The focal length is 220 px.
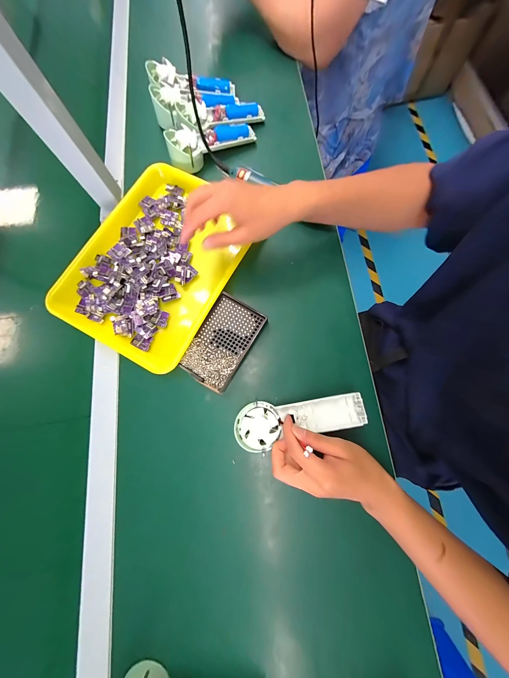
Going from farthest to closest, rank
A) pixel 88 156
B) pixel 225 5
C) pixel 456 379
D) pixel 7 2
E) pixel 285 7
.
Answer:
pixel 7 2 > pixel 225 5 > pixel 285 7 > pixel 88 156 > pixel 456 379

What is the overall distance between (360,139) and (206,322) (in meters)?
0.831

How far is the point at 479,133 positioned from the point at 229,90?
1.590 m

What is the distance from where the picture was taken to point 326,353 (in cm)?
35.6

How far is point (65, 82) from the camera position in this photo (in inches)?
63.17

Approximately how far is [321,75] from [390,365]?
745 mm

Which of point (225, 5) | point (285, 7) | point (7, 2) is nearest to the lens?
point (285, 7)

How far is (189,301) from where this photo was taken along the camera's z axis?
14.89 inches

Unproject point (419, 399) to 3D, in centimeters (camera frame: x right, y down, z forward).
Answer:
(26.2, 9.7, 34.9)

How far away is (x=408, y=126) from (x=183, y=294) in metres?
1.819

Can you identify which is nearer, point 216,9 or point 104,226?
point 104,226

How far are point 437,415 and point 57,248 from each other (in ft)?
4.146

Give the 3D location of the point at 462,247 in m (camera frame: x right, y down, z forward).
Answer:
(0.251, -0.111, 0.265)

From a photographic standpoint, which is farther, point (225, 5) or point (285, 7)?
point (225, 5)

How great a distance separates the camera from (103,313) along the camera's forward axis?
0.361m

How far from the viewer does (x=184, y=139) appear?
0.396 meters

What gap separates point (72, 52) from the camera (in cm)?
149.2

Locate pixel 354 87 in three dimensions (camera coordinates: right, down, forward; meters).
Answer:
(0.269, -0.675, 0.589)

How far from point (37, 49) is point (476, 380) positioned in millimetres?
2770

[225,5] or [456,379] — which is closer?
[456,379]

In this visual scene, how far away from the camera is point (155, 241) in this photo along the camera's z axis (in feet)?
1.264

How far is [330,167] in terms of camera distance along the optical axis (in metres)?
0.773

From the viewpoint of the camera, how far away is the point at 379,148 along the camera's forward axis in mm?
1252
